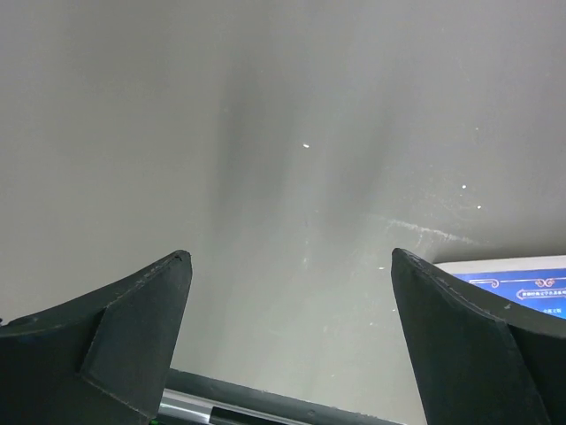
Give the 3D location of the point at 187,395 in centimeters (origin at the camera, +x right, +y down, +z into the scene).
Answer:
(-9.6, 17.5, 33.0)

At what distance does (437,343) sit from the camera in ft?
0.332

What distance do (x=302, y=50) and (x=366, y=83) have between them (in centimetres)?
5.4

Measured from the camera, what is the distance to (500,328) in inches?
2.76

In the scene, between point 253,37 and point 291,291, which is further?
point 291,291

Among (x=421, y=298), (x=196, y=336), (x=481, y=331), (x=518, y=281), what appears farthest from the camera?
(x=196, y=336)

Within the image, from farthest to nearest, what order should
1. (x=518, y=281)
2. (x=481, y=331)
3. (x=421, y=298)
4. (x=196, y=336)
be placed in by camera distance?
(x=196, y=336) > (x=518, y=281) > (x=421, y=298) > (x=481, y=331)

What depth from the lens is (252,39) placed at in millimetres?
262

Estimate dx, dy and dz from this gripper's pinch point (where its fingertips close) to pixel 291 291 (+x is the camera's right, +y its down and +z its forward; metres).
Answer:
(0.002, 0.049, 0.150)

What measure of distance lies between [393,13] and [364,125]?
0.082 m

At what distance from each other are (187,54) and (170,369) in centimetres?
27.9

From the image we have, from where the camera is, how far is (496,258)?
284mm

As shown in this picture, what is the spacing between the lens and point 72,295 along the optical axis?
313mm

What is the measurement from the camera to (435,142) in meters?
0.269

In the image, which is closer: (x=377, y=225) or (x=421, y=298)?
(x=421, y=298)

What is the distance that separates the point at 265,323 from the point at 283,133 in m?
0.165

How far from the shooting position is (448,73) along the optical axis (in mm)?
258

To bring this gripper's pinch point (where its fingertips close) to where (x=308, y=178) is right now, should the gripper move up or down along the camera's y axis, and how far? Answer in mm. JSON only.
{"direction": "up", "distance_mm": 47}

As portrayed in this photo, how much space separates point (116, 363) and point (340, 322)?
0.789 feet

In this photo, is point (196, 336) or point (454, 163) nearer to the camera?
point (454, 163)

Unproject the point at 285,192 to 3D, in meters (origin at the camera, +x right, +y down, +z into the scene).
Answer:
(-0.002, -0.017, 0.283)

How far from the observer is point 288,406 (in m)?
0.323

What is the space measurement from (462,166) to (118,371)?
0.882 ft

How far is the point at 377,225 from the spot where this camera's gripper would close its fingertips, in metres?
0.153

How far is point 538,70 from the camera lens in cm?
25.4

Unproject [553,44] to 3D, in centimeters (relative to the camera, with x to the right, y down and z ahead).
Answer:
(19.4, -12.3, 25.0)

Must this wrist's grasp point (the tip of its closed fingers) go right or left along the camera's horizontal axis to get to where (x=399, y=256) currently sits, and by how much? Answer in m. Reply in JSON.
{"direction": "right", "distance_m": 0.044}
